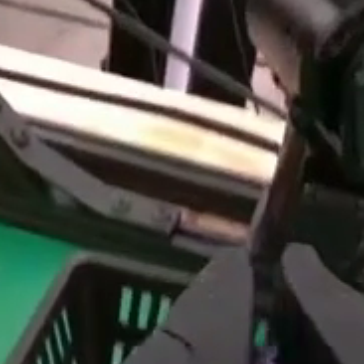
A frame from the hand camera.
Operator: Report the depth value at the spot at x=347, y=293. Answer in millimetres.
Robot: About 88 millimetres
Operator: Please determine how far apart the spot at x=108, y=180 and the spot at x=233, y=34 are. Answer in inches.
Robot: About 16.6 inches
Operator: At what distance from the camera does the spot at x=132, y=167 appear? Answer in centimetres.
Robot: About 34.2 centimetres
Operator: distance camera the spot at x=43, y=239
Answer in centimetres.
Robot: About 31.1 centimetres
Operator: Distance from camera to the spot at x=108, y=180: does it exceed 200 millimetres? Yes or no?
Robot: Yes
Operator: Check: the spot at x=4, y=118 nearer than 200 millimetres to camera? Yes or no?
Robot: No
